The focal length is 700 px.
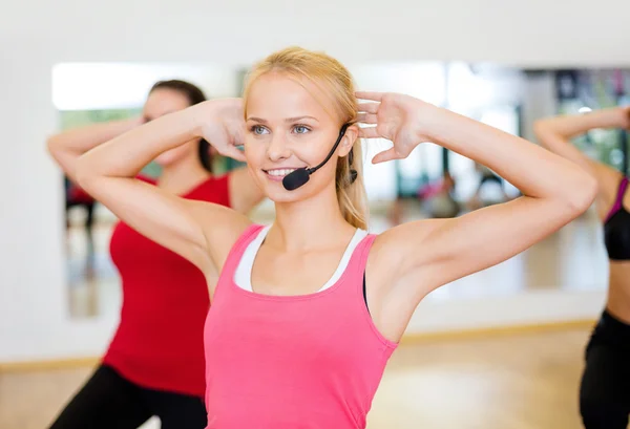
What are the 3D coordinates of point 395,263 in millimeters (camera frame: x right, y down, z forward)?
(150, 92, 1312)

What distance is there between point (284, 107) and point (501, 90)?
3.97 metres

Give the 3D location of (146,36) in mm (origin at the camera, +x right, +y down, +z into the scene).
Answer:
(-1059, -1122, 4422)

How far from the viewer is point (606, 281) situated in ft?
17.3

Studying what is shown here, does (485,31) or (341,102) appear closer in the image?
(341,102)

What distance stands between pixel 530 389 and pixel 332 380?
287cm

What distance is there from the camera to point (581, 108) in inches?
200

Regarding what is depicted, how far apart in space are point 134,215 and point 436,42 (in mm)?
3680

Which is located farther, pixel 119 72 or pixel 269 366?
pixel 119 72

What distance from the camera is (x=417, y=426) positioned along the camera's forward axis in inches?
129

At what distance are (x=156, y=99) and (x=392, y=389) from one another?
7.56 ft

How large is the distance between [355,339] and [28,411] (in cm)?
298

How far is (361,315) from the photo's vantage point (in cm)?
125

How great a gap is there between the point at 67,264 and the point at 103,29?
1494 millimetres

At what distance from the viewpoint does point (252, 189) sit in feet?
7.00

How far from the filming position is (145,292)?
2047 mm

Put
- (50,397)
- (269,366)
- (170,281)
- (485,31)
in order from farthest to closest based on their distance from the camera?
(485,31) > (50,397) > (170,281) > (269,366)

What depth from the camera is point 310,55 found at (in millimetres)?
1354

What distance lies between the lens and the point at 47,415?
3.58m

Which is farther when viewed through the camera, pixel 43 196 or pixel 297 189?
pixel 43 196

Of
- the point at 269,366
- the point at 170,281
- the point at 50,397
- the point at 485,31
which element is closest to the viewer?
the point at 269,366

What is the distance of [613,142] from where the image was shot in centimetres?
513

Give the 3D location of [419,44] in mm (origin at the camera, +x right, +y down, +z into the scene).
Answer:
(709, -1155, 4777)
